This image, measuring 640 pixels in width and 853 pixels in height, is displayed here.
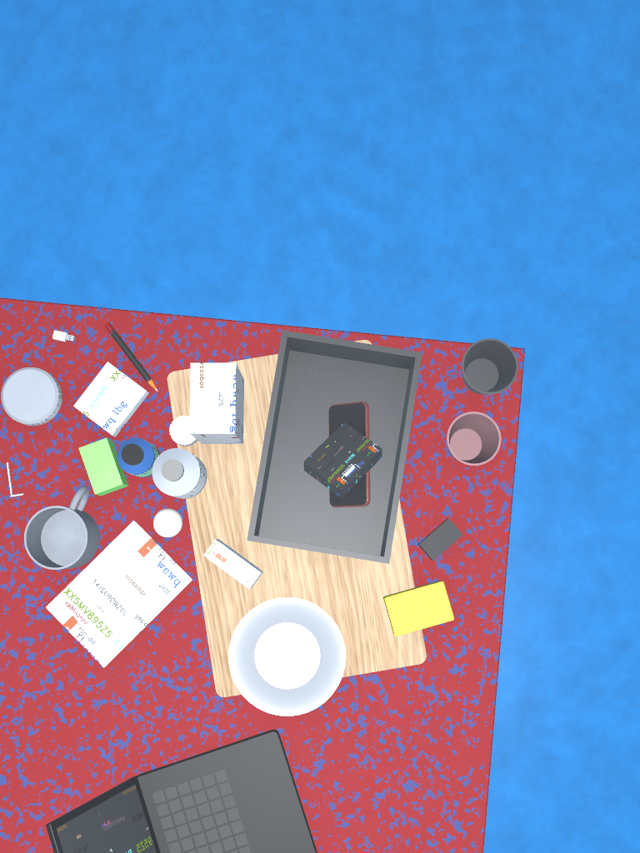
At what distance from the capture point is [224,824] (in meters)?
1.749

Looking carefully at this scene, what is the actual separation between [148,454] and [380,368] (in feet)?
1.216

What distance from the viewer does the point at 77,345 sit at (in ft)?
6.005

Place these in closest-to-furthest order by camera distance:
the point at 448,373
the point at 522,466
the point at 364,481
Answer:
the point at 364,481, the point at 448,373, the point at 522,466

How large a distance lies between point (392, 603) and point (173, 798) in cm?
42.5

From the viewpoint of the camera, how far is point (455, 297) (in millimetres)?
2774

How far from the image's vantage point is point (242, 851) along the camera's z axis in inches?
68.69

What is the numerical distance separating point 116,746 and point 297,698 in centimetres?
27.6

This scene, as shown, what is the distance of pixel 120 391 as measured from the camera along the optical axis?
179.5 centimetres

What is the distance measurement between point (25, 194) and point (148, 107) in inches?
13.82

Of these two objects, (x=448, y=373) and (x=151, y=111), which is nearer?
(x=448, y=373)

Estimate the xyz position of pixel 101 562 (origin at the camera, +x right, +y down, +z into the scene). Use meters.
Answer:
(-0.323, 0.201, 1.789)

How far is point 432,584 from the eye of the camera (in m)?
1.757

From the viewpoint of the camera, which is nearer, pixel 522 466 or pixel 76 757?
pixel 76 757

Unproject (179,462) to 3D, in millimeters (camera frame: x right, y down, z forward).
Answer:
(-193, 50, 1665)

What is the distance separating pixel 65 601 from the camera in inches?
70.22

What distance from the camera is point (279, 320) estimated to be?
9.087 feet
